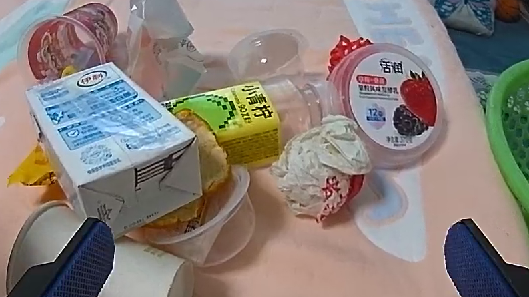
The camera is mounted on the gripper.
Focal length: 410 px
### If a scanner swept across the photo starting from its left edge, which would it reach first, the crumpled paper ball or the paper cup?
the paper cup

### Should I advise someone starting from the paper cup to search to the right in the image for the crumpled paper ball?
yes

### With columns numbered from the left edge, is the column shift that would bring the white-blue milk carton at pixel (116, 137) to the centre positive or negative?
positive

### Scanning this photo from bottom to top, which do you reach first, the paper cup or the crumpled paper ball?
the paper cup

